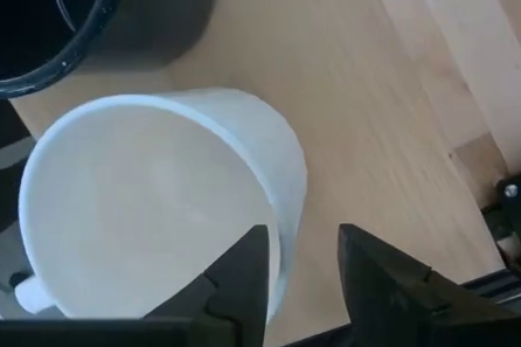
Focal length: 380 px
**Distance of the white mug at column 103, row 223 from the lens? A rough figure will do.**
roughly 6 in

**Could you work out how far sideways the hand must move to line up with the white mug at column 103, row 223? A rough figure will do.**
left by 3 in

